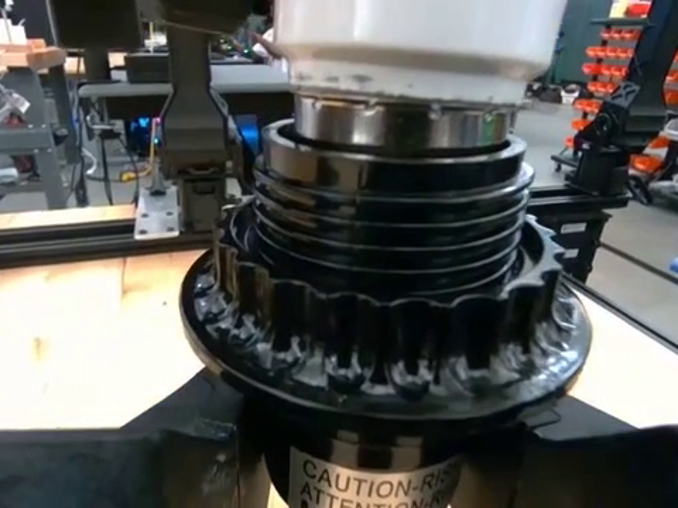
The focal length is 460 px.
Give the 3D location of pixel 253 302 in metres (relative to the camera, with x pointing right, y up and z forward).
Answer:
(-0.013, -0.007, 0.067)

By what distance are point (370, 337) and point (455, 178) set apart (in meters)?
0.024

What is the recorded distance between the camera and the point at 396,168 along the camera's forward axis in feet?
0.200

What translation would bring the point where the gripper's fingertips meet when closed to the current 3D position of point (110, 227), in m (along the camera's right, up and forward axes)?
(-0.216, 0.044, 0.303)

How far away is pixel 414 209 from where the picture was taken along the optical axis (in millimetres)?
61

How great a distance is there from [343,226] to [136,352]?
282 mm

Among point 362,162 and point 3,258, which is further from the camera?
point 3,258

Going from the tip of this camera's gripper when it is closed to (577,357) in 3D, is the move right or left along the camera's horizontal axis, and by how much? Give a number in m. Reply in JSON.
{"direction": "right", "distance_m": 0.029}

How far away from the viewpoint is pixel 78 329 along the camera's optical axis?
1.026 feet

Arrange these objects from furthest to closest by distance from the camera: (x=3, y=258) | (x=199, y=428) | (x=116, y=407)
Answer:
(x=3, y=258) → (x=116, y=407) → (x=199, y=428)

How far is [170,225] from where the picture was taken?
431 mm

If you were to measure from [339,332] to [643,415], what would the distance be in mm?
307

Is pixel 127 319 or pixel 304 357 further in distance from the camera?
pixel 127 319

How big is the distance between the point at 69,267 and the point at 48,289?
0.035 m

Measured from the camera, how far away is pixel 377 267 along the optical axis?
0.208 feet

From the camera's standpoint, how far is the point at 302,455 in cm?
7.0

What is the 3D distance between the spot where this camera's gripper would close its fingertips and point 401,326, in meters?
0.051

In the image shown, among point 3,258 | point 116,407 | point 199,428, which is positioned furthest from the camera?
point 3,258

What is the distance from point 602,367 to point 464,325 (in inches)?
12.49

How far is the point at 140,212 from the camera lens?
442 millimetres

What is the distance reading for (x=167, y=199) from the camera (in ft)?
1.556

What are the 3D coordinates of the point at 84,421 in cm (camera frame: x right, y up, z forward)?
(-14.3, -9.4, 24.7)

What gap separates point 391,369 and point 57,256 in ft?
1.338

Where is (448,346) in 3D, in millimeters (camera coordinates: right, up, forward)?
(14, -12, 62)

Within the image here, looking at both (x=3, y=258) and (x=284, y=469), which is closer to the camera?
(x=284, y=469)

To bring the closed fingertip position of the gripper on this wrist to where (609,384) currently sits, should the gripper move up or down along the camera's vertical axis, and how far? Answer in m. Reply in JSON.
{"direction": "down", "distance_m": 0.066}

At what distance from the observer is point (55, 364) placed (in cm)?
28.2
